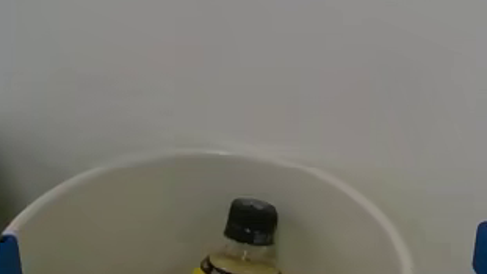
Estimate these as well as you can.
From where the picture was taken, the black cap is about 0.348 m away.
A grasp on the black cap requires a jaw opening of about 0.027 m.
